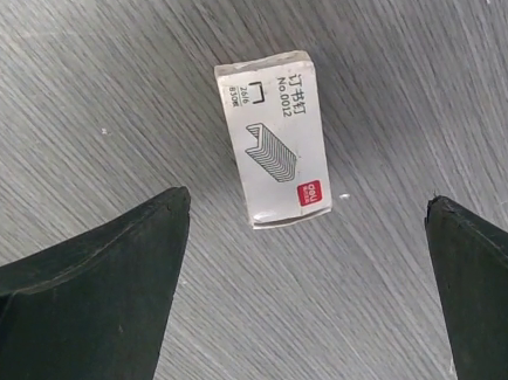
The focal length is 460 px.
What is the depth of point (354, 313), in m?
0.21
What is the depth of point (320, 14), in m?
0.15
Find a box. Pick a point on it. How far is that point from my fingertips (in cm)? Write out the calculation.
Where the fingertips would meet: pixel (305, 201), depth ≈ 14.9 cm
Box: pixel (269, 94), depth ≈ 14.2 cm
Forward = object depth − fingertip depth = 14.2 − 14.9 = -0.7 cm
Right of the fingertips ≈ -1.1 cm
Down from the fingertips ≈ -3.4 cm
Distance = √(forward² + right² + down²) = √((-0.7)² + (-1.1)² + (-3.4)²) = 3.6 cm
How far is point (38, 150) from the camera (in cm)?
14.9
